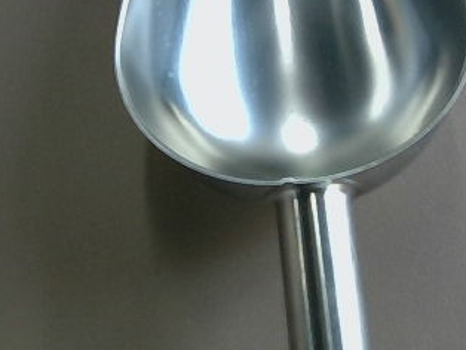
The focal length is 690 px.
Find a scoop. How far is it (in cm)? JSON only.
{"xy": [293, 49], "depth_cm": 20.4}
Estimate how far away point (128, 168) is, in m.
0.218
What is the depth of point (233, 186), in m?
0.164
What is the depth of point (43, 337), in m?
0.204
